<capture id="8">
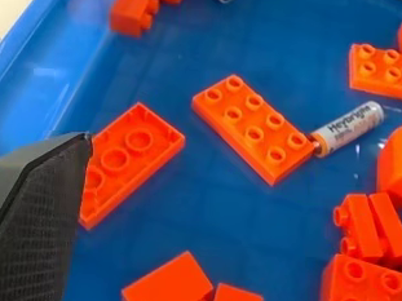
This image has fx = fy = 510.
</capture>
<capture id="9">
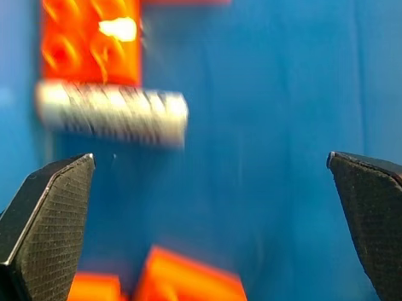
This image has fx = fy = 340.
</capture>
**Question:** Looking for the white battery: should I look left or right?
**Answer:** Left.

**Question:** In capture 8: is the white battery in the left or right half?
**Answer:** Right.

